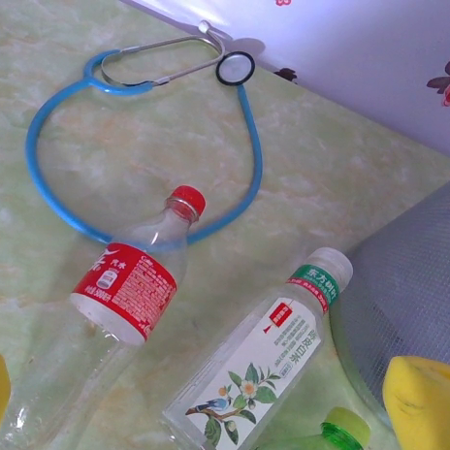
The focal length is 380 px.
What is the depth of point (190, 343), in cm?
30.9
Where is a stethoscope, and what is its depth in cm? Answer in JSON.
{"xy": [235, 67], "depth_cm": 44.5}
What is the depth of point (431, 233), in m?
0.27
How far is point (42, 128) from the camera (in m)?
0.35
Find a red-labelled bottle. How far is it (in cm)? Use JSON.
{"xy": [114, 309], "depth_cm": 24.0}
